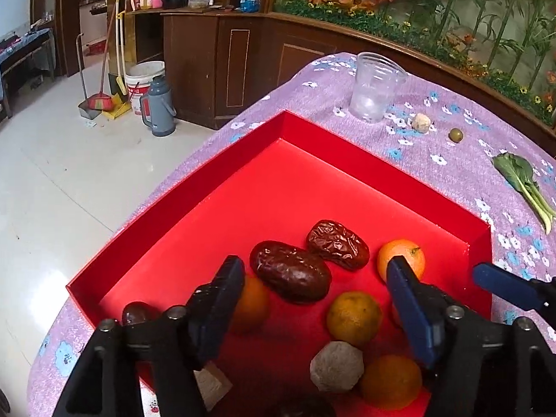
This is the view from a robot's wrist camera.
What's the actual width across the round dark brown date located at (332, 241)? In cm, please. Answer in a sentence.

The round dark brown date located at (332, 241) is roughly 2.4 cm across.

For the purple cloth located at (460, 171) and the red tray located at (292, 174), which is farther from the camera? Answer in a sentence.

Ranking the purple cloth located at (460, 171) and the red tray located at (292, 174) by depth, the farther comes out as the purple cloth.

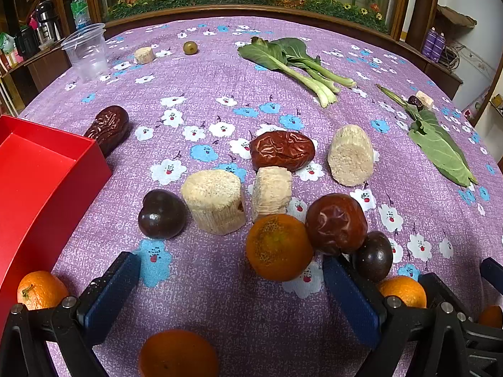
What's the actual width across the orange located at (279, 248)? In cm, please. Tell me briefly.

The orange located at (279, 248) is roughly 2.9 cm across.

For the purple flowered cloth located at (195, 111) and the wrinkled red date located at (289, 149), which is farther from the camera? Answer in a sentence.

Ranking the purple flowered cloth located at (195, 111) and the wrinkled red date located at (289, 149) by depth, the farther comes out as the purple flowered cloth.

